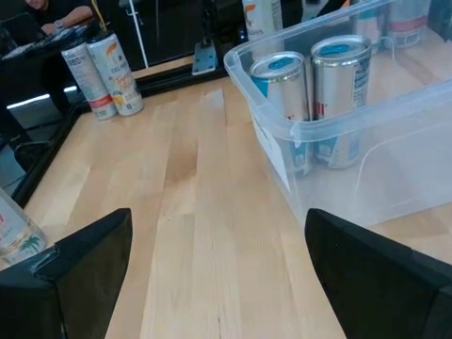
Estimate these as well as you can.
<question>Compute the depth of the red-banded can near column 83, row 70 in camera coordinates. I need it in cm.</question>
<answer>57.1 centimetres</answer>
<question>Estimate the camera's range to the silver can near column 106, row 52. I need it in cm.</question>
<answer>54.1 centimetres</answer>
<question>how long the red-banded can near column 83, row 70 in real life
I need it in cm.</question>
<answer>15.1 centimetres</answer>
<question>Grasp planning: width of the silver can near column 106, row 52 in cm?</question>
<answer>5.4 centimetres</answer>
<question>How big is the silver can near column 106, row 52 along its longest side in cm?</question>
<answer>15.6 centimetres</answer>
